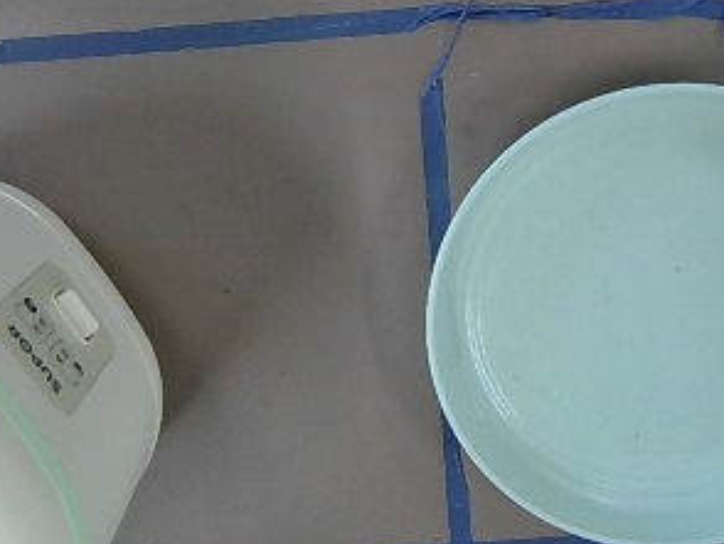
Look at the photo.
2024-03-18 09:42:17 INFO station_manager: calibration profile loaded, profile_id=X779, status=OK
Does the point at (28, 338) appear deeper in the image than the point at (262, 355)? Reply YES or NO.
NO
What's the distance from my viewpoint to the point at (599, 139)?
Roughly 45 centimetres from the viewpoint.
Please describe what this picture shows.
A white appliance with a small control panel and a round, pale green-blue dish rest on a grey-brown surface marked with strips of blue tape.
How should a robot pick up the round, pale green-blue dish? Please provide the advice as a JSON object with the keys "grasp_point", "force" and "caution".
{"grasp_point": "the raised rim", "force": "gentle but secure", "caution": "keep the dish level while lifting and avoid knocking it against nearby objects"}
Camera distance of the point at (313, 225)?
The depth is 49 centimetres.
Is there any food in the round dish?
No, it appears empty.
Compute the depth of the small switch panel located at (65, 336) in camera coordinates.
Around 41 centimetres.
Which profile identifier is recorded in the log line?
X779
